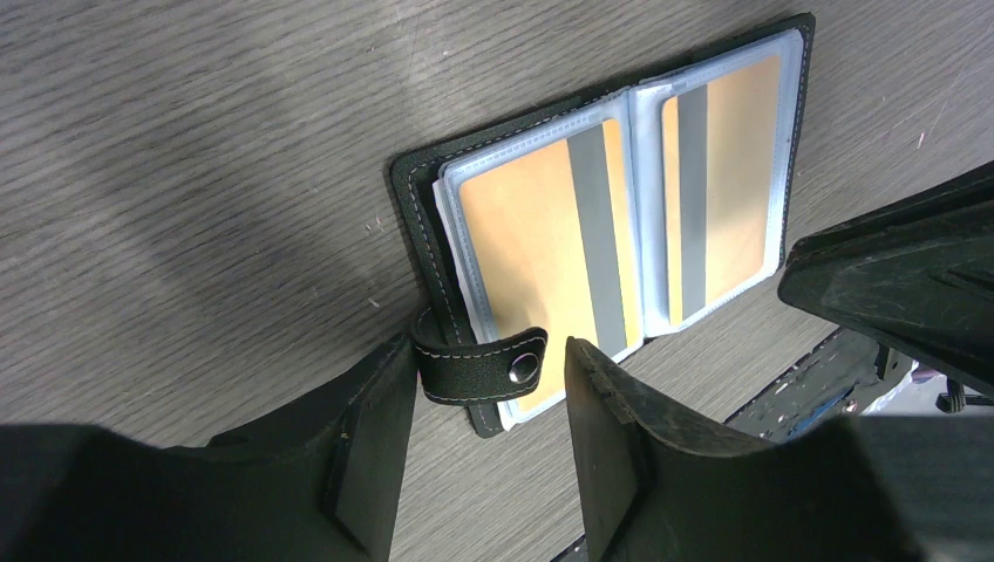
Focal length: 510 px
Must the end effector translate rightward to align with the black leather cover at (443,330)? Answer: no
